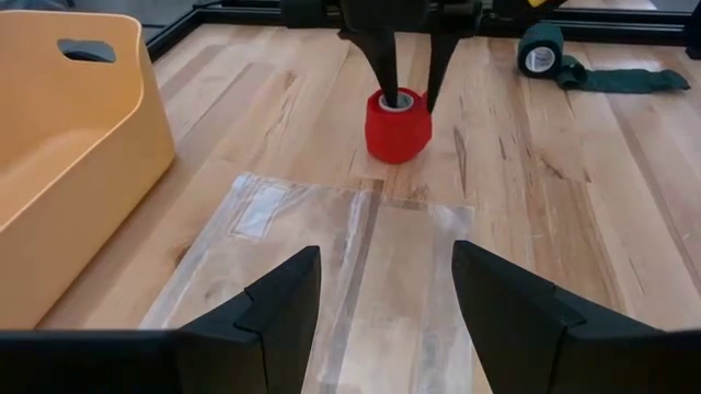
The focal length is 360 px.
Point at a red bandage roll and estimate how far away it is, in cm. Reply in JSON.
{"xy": [397, 127], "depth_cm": 30.9}
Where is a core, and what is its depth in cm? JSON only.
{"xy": [397, 101], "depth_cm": 30.9}
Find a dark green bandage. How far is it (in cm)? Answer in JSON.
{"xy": [548, 53], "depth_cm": 41.0}
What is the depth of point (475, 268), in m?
0.089
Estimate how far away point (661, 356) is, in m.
0.043
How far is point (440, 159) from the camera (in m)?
0.339
